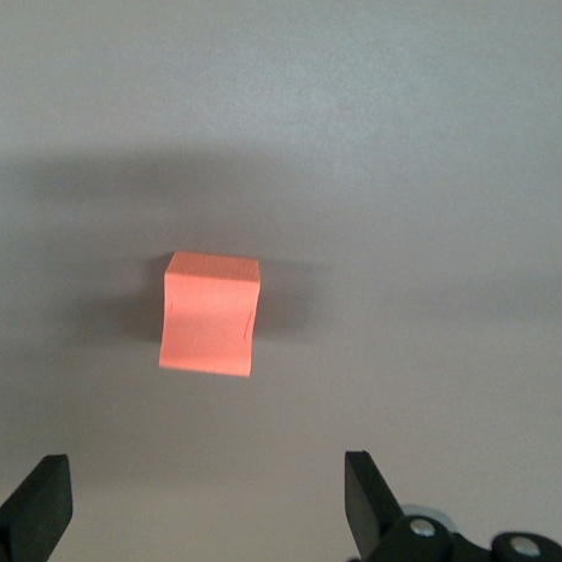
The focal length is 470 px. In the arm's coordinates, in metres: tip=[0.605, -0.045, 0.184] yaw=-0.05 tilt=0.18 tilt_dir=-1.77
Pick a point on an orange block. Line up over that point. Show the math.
Orange block: pixel (210, 290)
Going straight down, the gripper lands at: (225, 322)
Error right in the picture: about -0.009 m
Error up in the picture: about 0.021 m
Picture right, in the arm's axes = (cos(yaw), sin(yaw)) = (cos(-0.05), sin(-0.05)) = (0.999, -0.050)
Picture up, in the arm's axes = (-sin(yaw), cos(yaw)) = (0.050, 0.999)
Move = error right * picture right + error up * picture up = -0.009 * (0.999, -0.050) + 0.021 * (0.050, 0.999) = (-0.008, 0.021) m
New position = tip + move = (0.605, -0.045) + (-0.008, 0.021) = (0.597, -0.024) m
Distance to move = sqrt((-0.008)^2 + 0.021^2) = 0.022 m
Lined up before the move (within 0.02 m)? 0.022 >= 0.02, so no
